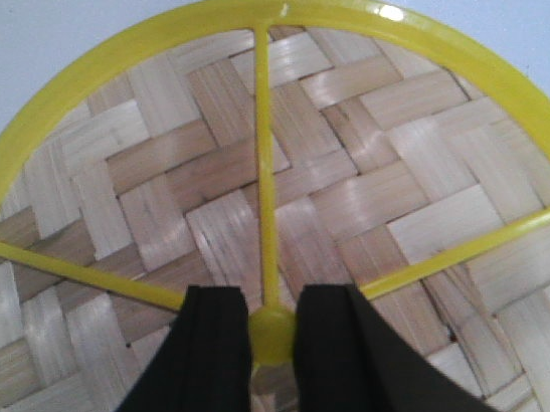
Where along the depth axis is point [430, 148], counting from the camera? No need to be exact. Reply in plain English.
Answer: The camera depth at point [430, 148] is 15 cm.
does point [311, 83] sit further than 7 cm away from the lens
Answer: yep
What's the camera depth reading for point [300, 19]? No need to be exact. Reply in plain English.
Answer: Point [300, 19] appears at a camera distance of 16 cm.
